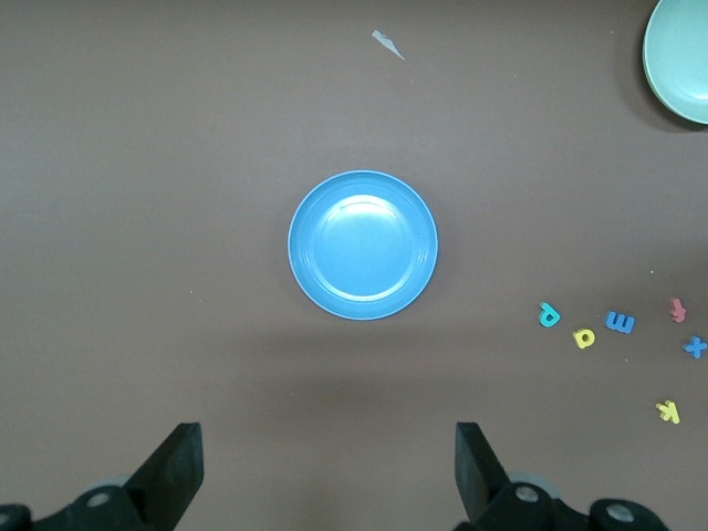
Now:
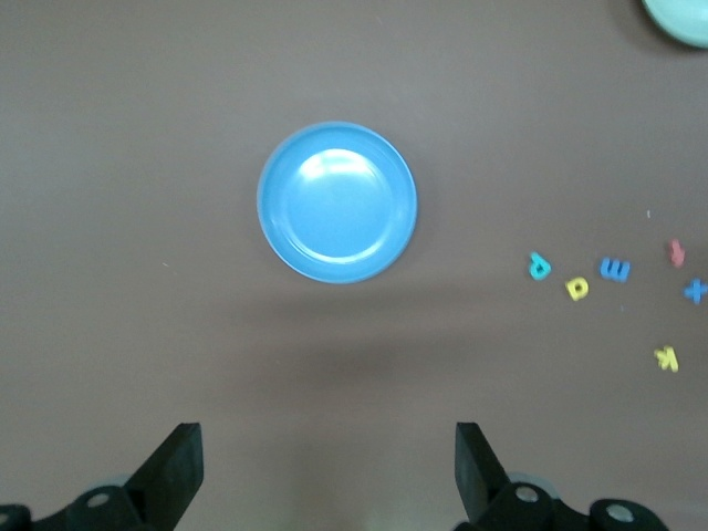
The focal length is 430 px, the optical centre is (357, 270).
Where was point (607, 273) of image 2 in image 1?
[613, 326]
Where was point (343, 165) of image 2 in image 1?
[370, 210]
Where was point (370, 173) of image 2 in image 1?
[395, 218]
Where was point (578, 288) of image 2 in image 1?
[585, 338]
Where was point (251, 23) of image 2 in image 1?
[295, 76]
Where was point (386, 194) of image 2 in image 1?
[409, 239]
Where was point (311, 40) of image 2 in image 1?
[348, 95]
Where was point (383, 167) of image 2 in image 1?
[408, 214]
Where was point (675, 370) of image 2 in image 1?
[676, 423]
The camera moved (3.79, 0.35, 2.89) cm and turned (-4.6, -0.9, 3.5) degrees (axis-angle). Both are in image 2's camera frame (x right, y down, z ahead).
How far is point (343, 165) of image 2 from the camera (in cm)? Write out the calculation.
Same point in image 1: (370, 210)
Lens distortion: small
Without the rotation = (370, 210) rotated by (4.6, 0.9, -3.5) degrees = (372, 173)
Shift in x = 372 - 343 = 29 px
Pixels from centre = 372 - 357 = 15 px
Depth = (focal length × move right - pixels from centre × move ahead) / shift = (430 × 3.79 - 15 × 2.89) / 29 = (1629.7 - 43.35) / 29 = 1586.35 / 29 = 54.7 cm
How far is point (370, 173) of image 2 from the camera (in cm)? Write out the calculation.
Same point in image 1: (395, 218)
Lens distortion: small
Without the rotation = (395, 218) rotated by (4.6, 0.9, -3.5) degrees = (398, 180)
Shift in x = 398 - 370 = 28 px
Pixels from centre = 398 - 357 = 41 px
Depth = (focal length × move right - pixels from centre × move ahead) / shift = (430 × 3.79 - 41 × 2.89) / 28 = (1629.7 - 118.49) / 28 = 1511.21 / 28 = 54.0 cm
